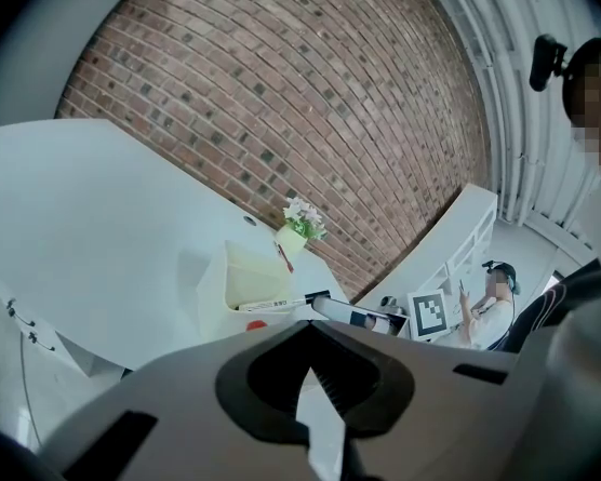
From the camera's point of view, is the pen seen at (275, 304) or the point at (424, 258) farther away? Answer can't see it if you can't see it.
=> The point at (424, 258)
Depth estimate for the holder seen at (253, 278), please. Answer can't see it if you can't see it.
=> 227 mm
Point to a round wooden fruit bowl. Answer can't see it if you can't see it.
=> can't see it
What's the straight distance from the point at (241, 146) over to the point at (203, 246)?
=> 420 mm
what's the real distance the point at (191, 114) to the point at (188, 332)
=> 667 mm
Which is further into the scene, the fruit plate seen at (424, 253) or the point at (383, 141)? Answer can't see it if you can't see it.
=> can't see it
